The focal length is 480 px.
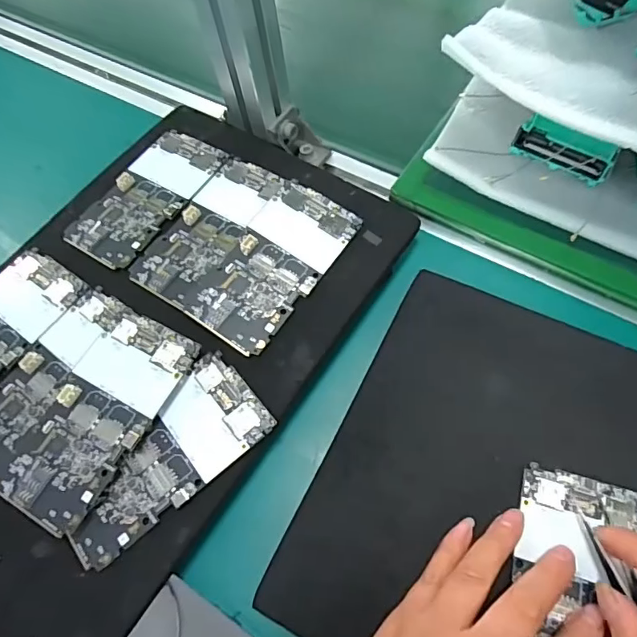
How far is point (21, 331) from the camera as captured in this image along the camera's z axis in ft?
1.105

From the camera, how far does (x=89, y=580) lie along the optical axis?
271 mm

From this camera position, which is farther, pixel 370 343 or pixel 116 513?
pixel 370 343

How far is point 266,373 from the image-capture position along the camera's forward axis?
313 mm

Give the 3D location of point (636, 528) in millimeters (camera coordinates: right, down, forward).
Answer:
(178, 118, 269)

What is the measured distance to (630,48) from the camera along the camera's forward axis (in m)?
0.330

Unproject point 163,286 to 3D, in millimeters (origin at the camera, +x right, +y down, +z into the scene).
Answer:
(-109, -22, 338)

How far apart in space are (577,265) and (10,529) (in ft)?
1.324

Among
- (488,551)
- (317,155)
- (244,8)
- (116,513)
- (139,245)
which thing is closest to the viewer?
(488,551)

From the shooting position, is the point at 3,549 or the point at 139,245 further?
the point at 139,245

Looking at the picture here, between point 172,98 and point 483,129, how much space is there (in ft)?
1.008

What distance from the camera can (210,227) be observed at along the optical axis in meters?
0.360

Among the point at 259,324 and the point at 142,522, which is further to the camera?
the point at 259,324

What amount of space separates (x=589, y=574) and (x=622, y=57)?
0.328m

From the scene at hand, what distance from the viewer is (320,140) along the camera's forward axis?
1.399 feet

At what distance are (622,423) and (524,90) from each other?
0.222 meters

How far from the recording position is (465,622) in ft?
0.761

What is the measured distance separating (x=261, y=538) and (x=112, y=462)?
0.327 ft

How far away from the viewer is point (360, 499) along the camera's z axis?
294mm

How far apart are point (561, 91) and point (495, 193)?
74 millimetres

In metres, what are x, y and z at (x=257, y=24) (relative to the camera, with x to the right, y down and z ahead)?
(-0.042, -0.201, 0.328)

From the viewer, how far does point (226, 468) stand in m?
0.289

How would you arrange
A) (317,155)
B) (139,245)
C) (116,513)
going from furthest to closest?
(317,155) → (139,245) → (116,513)
